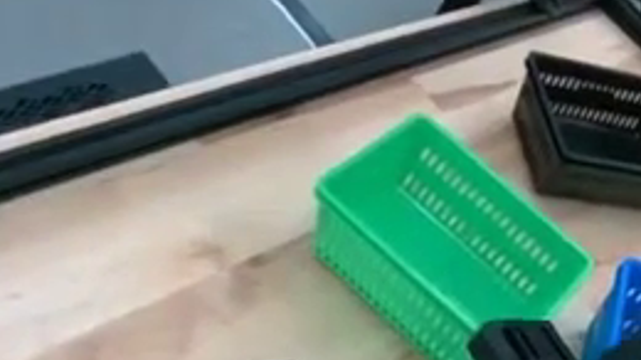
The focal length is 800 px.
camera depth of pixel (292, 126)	0.579 m
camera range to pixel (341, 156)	0.577 m
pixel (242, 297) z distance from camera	0.473 m
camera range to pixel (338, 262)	0.484 m
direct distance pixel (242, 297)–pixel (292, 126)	0.152 m
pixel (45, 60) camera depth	1.675 m
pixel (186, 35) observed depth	1.870 m
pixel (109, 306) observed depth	0.442 m
